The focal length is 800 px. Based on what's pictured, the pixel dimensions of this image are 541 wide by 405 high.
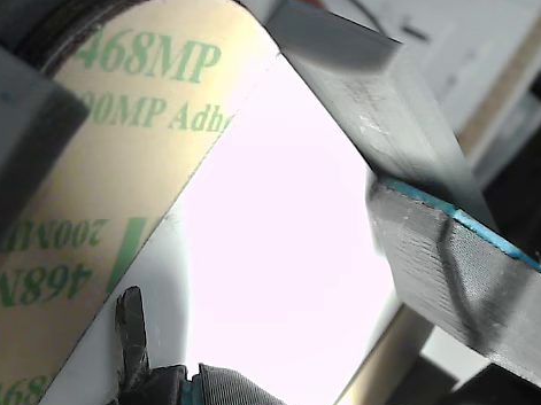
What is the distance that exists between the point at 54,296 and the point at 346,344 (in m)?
0.095

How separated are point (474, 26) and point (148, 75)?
6.304 ft

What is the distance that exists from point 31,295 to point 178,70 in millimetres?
34

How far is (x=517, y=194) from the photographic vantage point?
2.117 meters

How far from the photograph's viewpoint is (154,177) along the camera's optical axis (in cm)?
10.3

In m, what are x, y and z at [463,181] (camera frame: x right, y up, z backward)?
(0.036, 0.004, -0.144)

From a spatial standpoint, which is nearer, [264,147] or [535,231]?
[264,147]

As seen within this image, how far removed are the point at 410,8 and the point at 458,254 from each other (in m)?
1.855

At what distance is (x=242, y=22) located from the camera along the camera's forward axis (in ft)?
0.334

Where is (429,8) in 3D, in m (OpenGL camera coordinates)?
(0.397, 0.490, -1.895)

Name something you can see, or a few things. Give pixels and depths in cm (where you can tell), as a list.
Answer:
- protective film (102, 197)
- white panel (273, 255): 13.8 cm
- blue-edged grey bar (469, 255): 13.0 cm

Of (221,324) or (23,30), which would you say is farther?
(221,324)

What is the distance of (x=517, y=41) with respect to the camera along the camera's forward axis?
74.19 inches

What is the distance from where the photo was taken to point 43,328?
0.100 metres

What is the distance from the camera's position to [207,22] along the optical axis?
0.318 feet

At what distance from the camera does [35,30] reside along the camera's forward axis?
0.281 ft

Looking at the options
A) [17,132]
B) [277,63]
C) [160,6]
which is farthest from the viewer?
[277,63]

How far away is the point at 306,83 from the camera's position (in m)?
0.123
